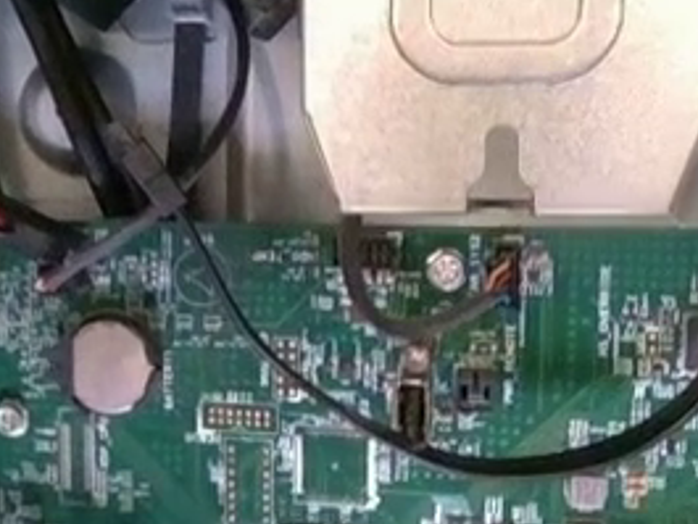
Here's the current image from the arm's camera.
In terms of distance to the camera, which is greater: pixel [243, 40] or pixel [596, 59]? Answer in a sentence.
The more distant is pixel [243, 40].
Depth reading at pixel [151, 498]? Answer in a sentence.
That's 227 millimeters.
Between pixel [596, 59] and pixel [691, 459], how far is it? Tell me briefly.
Around 114 millimeters, point to point.
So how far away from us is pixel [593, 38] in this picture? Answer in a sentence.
The depth is 127 millimeters.
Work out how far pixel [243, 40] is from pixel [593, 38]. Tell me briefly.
Somewhere around 110 millimeters.
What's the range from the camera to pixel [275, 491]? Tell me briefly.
Somewhere near 224 millimeters.
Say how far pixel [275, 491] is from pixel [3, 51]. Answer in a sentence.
I get 119 millimeters.
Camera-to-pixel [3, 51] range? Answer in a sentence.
It's roughly 237 millimeters from the lens.
